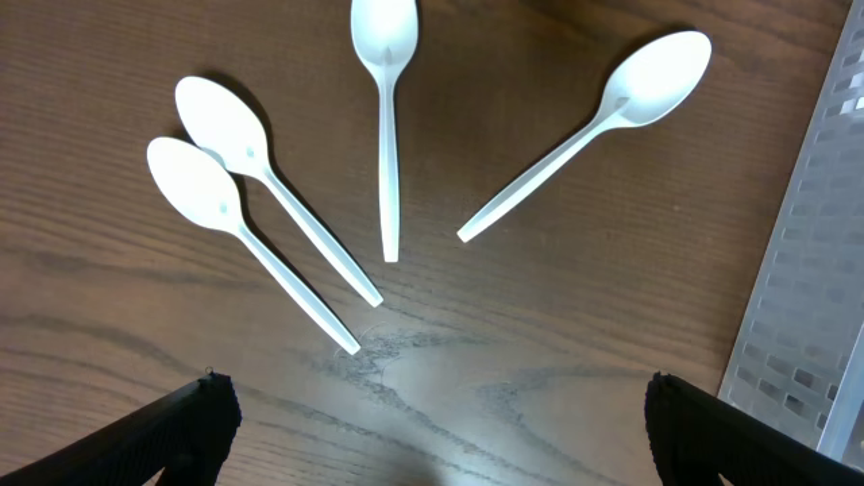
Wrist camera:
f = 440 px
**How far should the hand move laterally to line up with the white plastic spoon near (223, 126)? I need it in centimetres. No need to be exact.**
Best guess: 12 cm to the left.

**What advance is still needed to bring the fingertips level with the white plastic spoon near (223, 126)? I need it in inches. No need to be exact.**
7 in.

